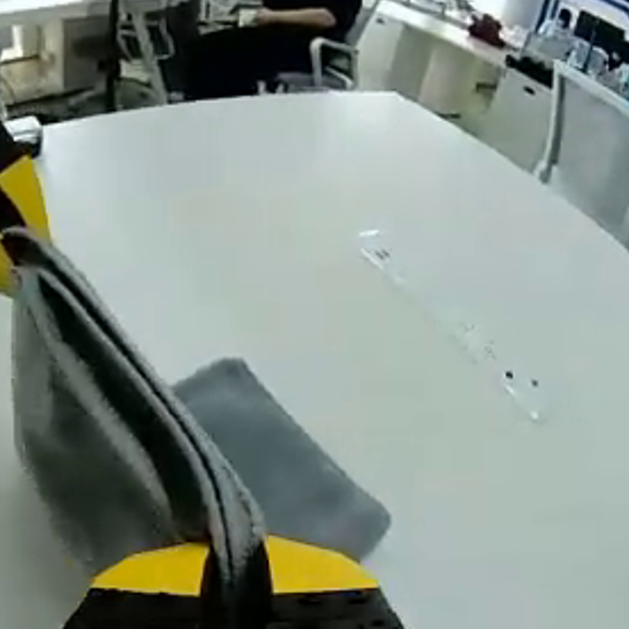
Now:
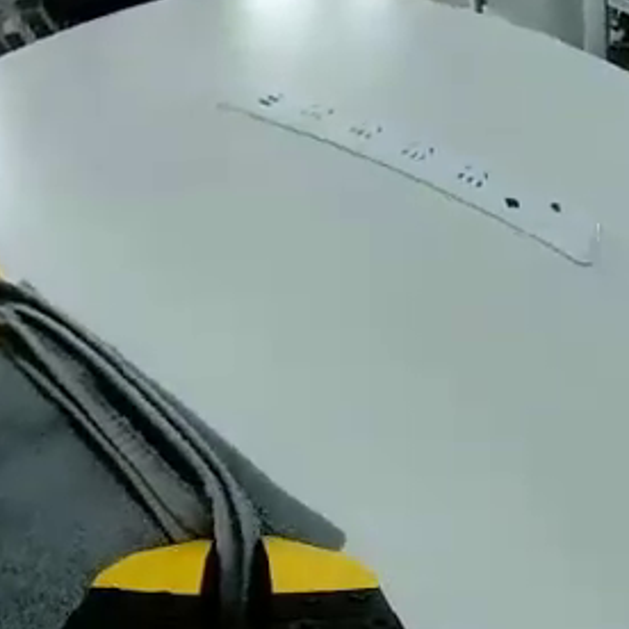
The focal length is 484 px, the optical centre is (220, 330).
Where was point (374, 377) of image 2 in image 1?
[409, 451]
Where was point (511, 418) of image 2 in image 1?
[468, 488]
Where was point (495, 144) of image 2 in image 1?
[513, 326]
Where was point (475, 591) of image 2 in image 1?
[434, 557]
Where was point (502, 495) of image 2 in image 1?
[455, 521]
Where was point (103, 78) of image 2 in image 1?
[262, 178]
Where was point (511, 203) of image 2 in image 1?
[507, 372]
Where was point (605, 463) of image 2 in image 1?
[509, 524]
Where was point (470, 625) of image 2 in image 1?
[430, 572]
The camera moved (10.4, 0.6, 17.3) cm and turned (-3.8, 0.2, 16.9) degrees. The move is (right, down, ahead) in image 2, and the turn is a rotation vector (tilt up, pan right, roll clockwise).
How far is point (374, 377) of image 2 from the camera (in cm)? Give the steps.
Same point in image 1: (409, 451)
Lens distortion: too large to triangulate
Estimated depth ≈ 18.0 cm
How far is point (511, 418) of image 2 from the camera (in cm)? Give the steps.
Same point in image 1: (468, 488)
Lens distortion: too large to triangulate
Estimated depth ≈ 16.0 cm
